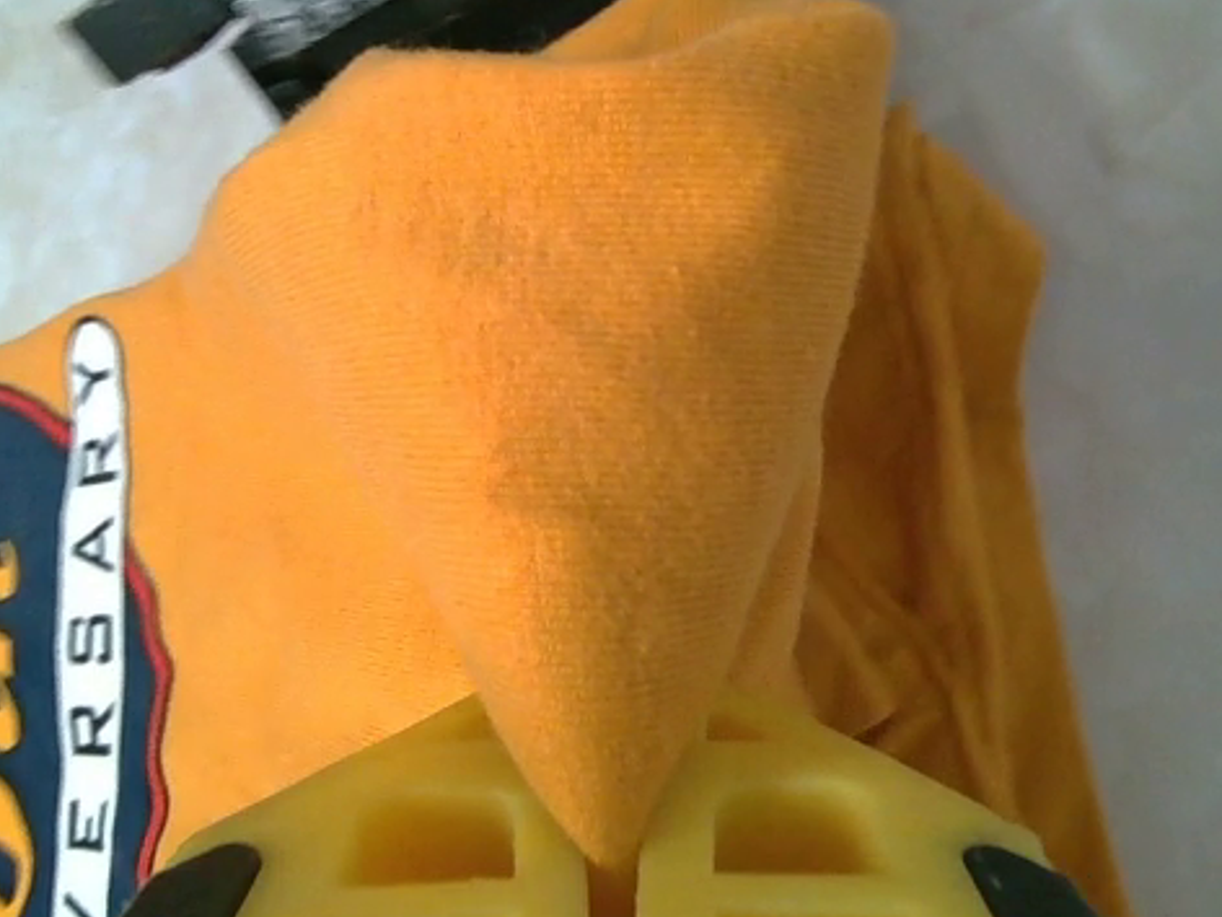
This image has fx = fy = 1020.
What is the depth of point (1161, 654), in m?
0.18
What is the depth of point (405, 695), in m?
0.10
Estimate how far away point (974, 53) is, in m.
0.20
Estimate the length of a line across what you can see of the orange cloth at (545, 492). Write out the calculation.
Real span ≈ 16.8 cm
Endpoints: (60, 560), (1019, 427)
Apparent span = √((1019 − 60)² + (560 − 427)²) = 968 px
